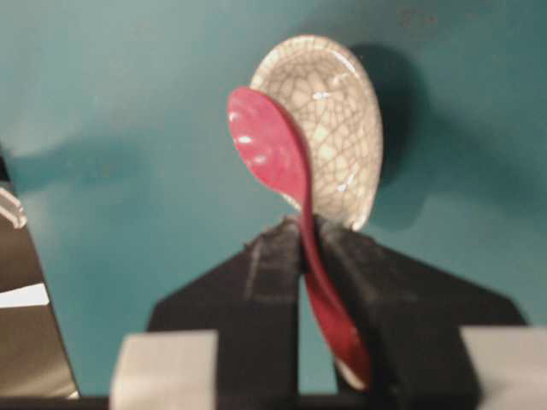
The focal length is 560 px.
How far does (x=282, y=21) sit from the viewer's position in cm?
28.6

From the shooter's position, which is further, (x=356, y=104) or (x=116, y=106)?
(x=116, y=106)

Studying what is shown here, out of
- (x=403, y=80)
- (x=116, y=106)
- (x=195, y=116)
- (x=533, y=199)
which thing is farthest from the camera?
(x=116, y=106)

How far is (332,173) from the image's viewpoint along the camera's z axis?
25.9 centimetres

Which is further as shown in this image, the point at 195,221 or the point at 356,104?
the point at 195,221

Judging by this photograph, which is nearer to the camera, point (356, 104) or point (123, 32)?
point (356, 104)

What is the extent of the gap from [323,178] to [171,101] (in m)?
0.117

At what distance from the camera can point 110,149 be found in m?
0.354

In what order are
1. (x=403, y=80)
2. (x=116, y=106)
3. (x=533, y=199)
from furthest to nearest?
(x=116, y=106), (x=403, y=80), (x=533, y=199)

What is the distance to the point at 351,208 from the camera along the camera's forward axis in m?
0.245

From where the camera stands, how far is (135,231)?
1.124ft

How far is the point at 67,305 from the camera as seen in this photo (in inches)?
14.76

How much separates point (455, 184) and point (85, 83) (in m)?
0.249

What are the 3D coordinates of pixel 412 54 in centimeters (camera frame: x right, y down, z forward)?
(6.4, -7.2, 25.1)

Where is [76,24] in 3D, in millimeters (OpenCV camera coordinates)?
(-129, -126, 370)

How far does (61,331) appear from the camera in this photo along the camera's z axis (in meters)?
0.379

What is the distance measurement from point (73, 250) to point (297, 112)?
0.193 meters

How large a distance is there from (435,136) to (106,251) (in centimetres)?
21.7

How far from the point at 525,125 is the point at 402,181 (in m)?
0.055

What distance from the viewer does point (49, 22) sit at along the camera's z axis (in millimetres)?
384

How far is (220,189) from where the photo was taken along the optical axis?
0.308 m

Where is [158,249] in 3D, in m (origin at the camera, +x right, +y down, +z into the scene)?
(-0.067, 0.022, 0.333)

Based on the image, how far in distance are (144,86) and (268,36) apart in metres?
0.090
